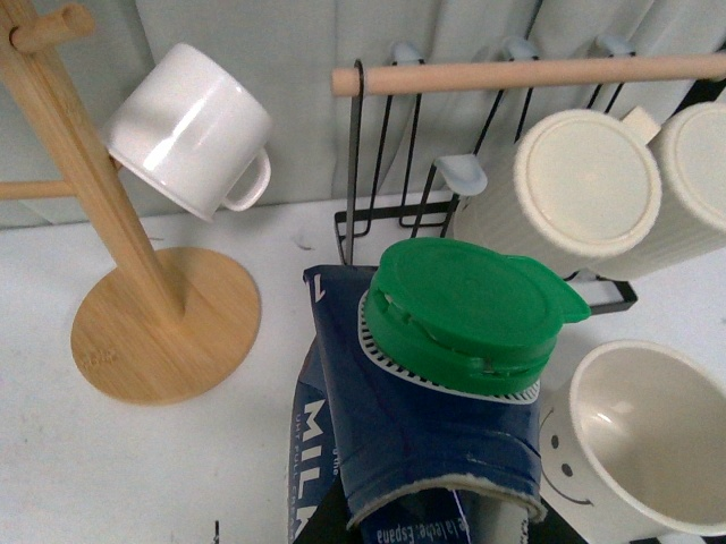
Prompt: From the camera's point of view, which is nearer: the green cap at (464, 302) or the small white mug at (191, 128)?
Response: Should be the green cap.

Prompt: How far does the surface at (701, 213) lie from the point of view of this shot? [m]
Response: 0.22 metres from the camera.

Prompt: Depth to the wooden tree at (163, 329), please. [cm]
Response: It's about 31 centimetres away.

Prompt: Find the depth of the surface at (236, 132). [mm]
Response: 231 millimetres.

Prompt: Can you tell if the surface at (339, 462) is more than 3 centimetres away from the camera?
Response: Yes

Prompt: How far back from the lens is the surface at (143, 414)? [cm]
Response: The camera is 29 centimetres from the surface at (143, 414).

